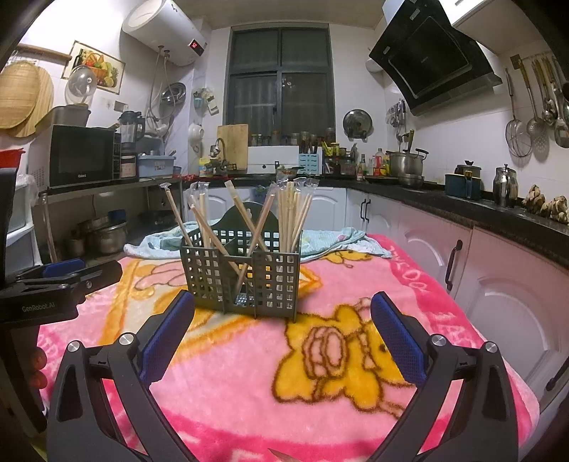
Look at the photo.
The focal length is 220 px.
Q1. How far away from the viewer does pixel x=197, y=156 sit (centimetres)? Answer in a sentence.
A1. The estimated depth of pixel x=197, y=156 from the camera is 194.1 cm.

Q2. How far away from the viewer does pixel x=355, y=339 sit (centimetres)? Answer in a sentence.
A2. The estimated depth of pixel x=355, y=339 from the camera is 25.3 cm.

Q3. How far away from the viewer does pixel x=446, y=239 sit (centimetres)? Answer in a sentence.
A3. The estimated depth of pixel x=446, y=239 from the camera is 43.9 cm.

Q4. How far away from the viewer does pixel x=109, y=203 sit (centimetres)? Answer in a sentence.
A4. The estimated depth of pixel x=109, y=203 from the camera is 114.0 cm.

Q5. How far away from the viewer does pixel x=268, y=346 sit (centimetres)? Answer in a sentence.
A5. The estimated depth of pixel x=268, y=346 from the camera is 24.7 cm.

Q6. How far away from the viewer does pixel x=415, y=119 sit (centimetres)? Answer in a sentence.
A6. The estimated depth of pixel x=415, y=119 from the camera is 129.6 cm.

